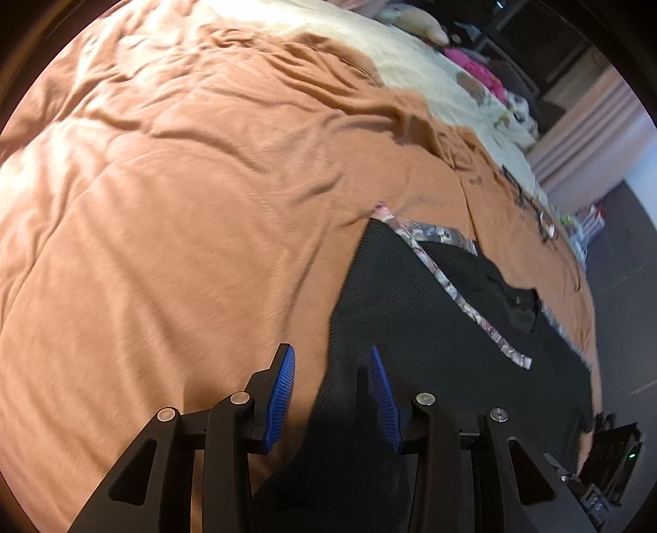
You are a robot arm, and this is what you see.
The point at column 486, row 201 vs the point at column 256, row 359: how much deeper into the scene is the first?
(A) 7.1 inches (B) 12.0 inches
(A)
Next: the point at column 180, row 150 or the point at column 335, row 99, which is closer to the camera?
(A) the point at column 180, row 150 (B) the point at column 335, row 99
(A)
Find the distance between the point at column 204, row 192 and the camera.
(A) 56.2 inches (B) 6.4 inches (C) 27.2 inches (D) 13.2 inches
(B)
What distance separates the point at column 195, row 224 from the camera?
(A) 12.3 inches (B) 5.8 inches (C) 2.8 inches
(B)
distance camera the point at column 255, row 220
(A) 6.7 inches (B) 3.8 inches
(A)
